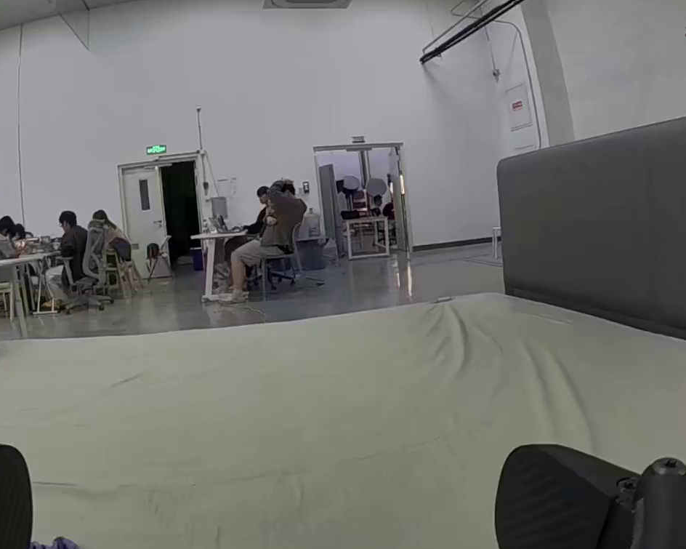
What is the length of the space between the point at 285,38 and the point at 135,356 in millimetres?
7367

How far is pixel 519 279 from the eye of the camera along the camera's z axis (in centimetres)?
148.0

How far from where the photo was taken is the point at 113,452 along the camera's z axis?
22.20 inches

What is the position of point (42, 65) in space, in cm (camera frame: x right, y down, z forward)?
(-541.1, -388.1, 555.6)

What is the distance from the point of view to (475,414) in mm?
671

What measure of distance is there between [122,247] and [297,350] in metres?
4.662

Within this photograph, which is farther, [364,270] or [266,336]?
[364,270]

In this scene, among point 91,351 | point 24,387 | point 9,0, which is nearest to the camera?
point 24,387

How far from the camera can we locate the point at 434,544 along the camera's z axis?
0.390 m

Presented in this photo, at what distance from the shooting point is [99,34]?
228.80 inches

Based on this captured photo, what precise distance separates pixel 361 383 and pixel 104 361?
0.715 meters

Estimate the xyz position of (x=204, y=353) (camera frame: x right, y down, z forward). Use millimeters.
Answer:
(-379, 226, 1096)

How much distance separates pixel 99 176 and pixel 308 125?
12.747ft

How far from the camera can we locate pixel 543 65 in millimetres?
6906

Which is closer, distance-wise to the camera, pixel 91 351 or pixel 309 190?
pixel 91 351

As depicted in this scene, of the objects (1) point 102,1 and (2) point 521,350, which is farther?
(1) point 102,1

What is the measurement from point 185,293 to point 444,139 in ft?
18.725

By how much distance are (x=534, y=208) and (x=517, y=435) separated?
975 millimetres

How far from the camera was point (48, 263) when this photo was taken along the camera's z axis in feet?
13.508

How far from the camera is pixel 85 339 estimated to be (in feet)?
4.028

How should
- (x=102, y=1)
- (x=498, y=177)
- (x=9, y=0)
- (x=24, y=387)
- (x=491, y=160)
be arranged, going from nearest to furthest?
(x=24, y=387), (x=498, y=177), (x=9, y=0), (x=102, y=1), (x=491, y=160)

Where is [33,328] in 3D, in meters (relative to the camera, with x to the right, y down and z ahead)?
(-3.043, 0.603, 3.309)

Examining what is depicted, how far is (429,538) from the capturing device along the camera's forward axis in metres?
0.400
